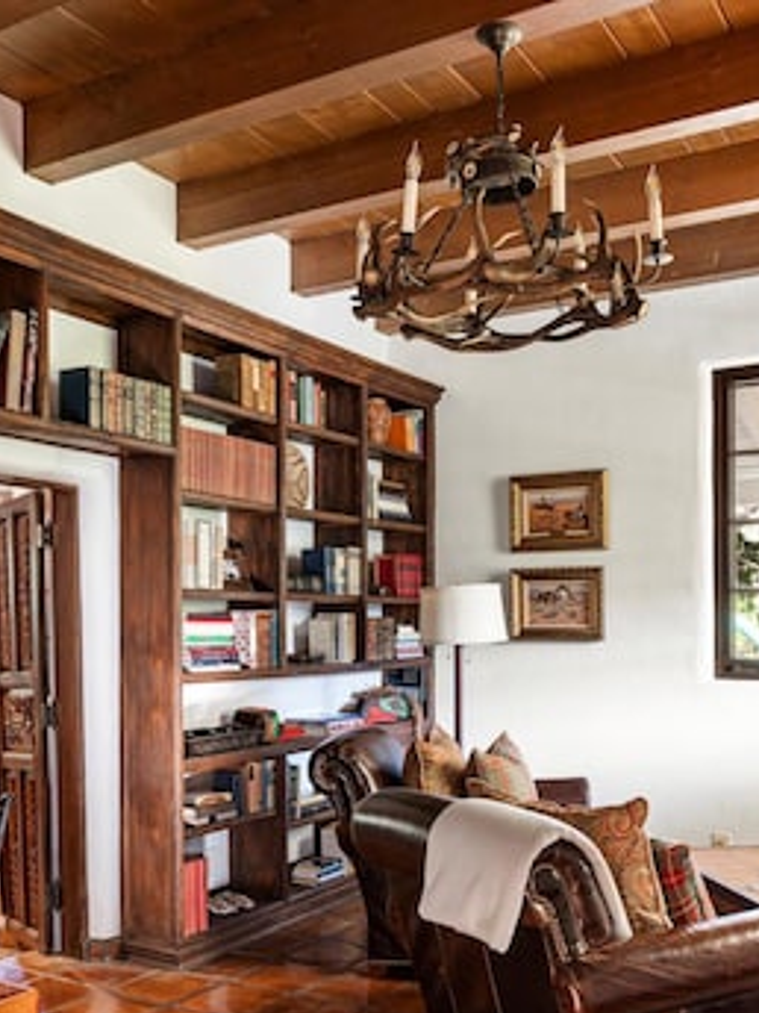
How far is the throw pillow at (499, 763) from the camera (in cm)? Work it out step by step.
Opposite edges: (507, 732), (507, 801)
True span ≈ 21.8 cm
Apparent span = 801 − 732 = 69 px
Focal length ≈ 1060 px
Distance = focal length × true span / apparent span = 1060 × 21.8 / 69 = 334.9 cm
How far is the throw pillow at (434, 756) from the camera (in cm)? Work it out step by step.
Opposite edges: (434, 725), (434, 795)
True span ≈ 22.6 cm
Apparent span = 795 − 725 = 70 px
Distance = focal length × true span / apparent span = 1060 × 22.6 / 70 = 342.2 cm
